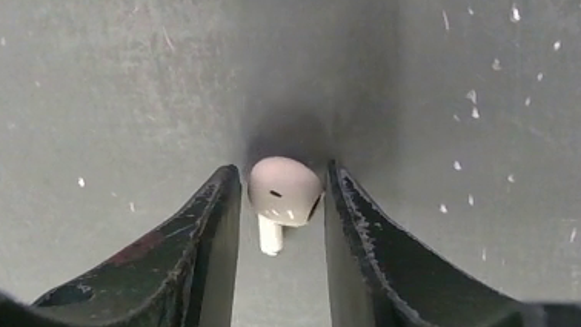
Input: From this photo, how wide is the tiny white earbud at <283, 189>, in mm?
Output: 16 millimeters
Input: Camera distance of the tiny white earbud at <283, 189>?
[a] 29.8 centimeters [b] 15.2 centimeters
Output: b
